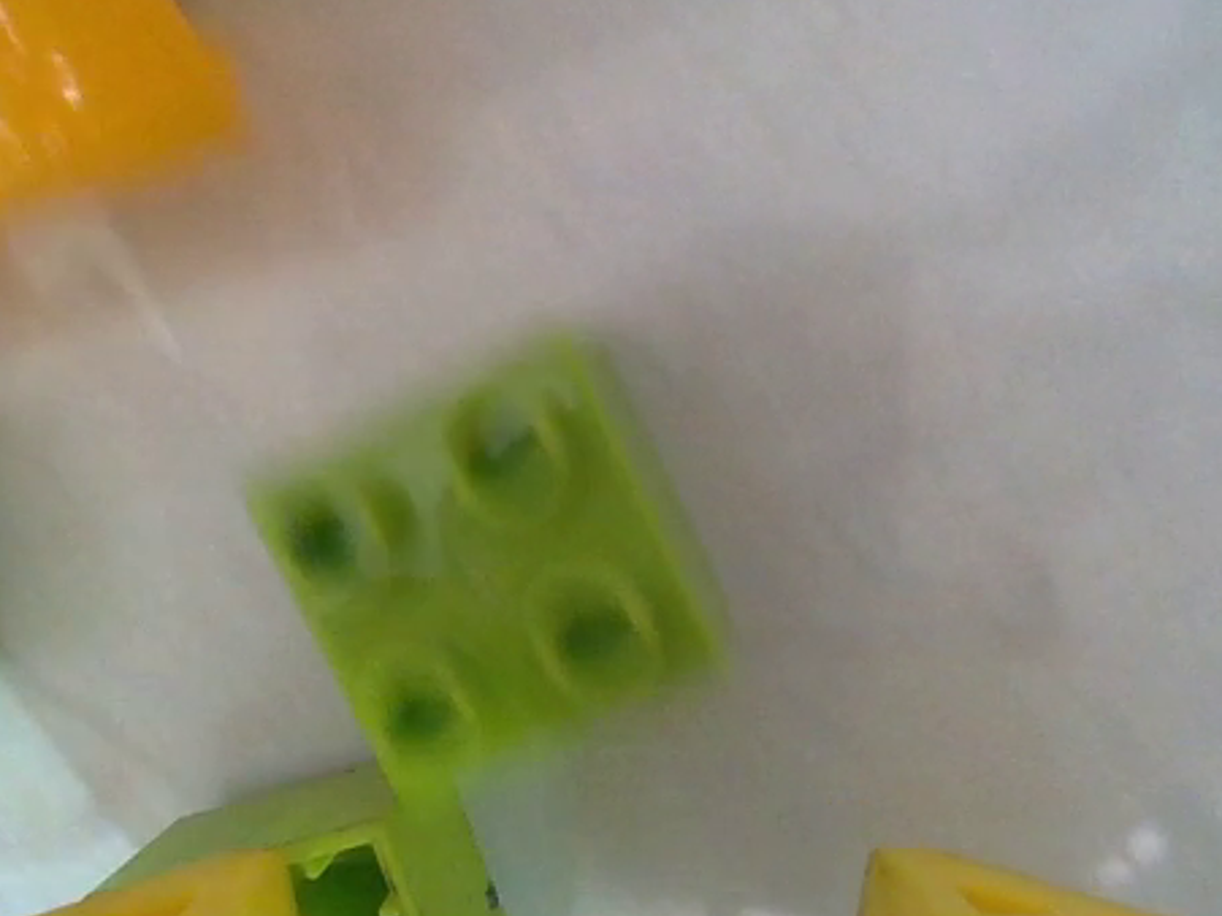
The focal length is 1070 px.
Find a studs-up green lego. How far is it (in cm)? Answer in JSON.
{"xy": [491, 562], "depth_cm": 8.7}
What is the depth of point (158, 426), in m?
0.11
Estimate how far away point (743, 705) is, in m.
0.11
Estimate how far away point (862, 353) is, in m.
0.10
